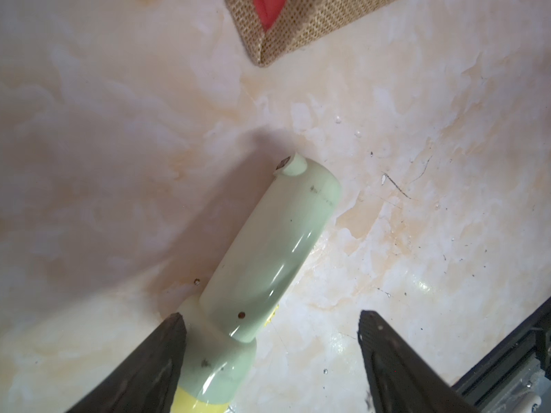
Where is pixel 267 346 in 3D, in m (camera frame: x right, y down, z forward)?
(-0.006, 0.087, 0.157)

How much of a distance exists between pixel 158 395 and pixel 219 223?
0.072 m

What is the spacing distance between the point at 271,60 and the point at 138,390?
0.452 ft

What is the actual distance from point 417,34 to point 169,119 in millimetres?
173

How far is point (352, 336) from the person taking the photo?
0.186m

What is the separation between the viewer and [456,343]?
9.69 inches

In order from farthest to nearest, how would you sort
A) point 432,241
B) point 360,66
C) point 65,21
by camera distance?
1. point 432,241
2. point 360,66
3. point 65,21

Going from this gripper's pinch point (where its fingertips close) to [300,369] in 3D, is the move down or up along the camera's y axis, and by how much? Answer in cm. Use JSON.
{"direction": "down", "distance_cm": 6.3}

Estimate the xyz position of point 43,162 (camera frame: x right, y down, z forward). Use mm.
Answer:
(-99, -18, 95)

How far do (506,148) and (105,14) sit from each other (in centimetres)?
31.6

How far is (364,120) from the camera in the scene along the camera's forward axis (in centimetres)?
15.4

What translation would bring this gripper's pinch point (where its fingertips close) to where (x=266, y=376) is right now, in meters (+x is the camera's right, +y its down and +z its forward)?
(-0.004, 0.061, 0.064)

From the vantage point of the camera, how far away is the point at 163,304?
0.413ft

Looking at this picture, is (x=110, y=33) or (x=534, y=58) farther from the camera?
(x=534, y=58)

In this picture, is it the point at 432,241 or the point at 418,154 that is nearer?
the point at 418,154

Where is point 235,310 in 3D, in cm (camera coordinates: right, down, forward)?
(-1.8, 4.3, 10.2)

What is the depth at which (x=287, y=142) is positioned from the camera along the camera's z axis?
0.445ft

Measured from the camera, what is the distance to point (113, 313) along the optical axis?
11.7 centimetres

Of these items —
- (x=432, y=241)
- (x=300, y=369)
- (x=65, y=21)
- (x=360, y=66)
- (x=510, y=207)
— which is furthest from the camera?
(x=510, y=207)

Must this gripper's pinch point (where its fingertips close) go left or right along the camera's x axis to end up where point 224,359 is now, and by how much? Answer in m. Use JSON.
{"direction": "left", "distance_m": 0.019}

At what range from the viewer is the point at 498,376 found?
286mm

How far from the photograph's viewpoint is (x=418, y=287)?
20.6cm

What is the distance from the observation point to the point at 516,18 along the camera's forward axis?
0.194 m

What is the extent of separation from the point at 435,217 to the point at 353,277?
0.091 metres

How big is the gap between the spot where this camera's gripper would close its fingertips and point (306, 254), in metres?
0.035

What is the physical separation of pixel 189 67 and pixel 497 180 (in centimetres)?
28.0

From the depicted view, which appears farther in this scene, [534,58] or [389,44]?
[534,58]
